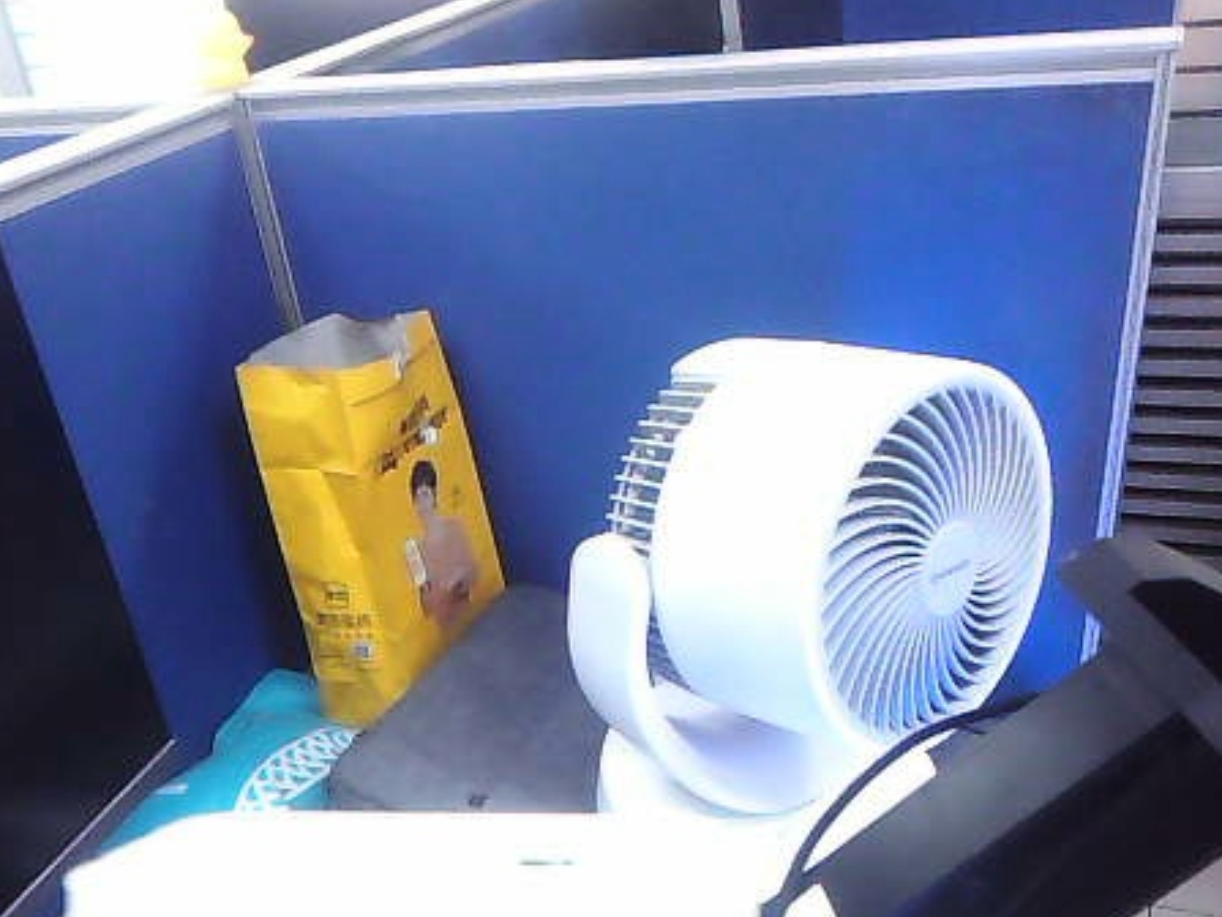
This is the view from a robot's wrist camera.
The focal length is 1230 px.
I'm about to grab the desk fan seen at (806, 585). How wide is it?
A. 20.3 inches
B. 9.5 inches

B

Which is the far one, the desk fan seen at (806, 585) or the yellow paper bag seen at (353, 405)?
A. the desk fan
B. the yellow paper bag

B

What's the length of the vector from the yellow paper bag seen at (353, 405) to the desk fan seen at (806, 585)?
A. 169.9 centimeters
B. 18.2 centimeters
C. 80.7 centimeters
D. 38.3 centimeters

D

